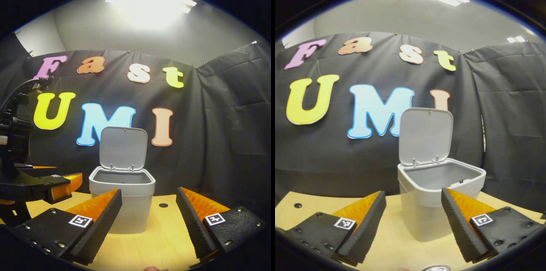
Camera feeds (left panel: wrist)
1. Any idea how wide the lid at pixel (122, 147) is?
8 inches
